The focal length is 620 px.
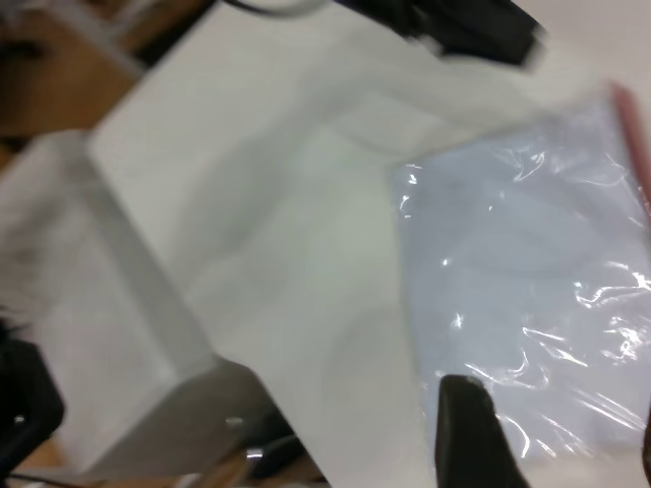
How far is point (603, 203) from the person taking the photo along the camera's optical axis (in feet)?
1.834

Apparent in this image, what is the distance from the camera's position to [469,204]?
2.014 feet

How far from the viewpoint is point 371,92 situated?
703 mm

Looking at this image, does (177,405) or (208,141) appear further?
(177,405)

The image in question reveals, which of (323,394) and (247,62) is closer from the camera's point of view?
(323,394)

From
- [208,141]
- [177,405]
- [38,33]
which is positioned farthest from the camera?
[38,33]

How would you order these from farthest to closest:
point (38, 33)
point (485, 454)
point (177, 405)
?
point (38, 33), point (177, 405), point (485, 454)

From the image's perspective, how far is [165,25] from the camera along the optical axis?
2032 mm

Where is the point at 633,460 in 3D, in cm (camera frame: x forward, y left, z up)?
(49.9, -25.0, -16.9)

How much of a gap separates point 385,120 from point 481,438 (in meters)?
0.612

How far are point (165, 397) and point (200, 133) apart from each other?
384mm

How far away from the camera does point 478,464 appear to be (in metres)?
0.093

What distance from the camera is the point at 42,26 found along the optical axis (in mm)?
2592

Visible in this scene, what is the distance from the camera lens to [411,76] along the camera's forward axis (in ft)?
2.251

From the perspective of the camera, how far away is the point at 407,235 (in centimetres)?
63.4

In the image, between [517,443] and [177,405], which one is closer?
[517,443]

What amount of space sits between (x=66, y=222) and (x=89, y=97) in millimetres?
1427

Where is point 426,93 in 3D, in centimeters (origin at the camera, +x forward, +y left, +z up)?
(67.2, -11.5, 16.9)

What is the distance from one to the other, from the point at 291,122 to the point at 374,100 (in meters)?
0.106

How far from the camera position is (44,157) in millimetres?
1133

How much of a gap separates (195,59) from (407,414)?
0.550 m

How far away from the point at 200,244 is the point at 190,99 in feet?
0.696

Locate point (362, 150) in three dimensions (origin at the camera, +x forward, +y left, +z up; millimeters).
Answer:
(687, -47, 109)
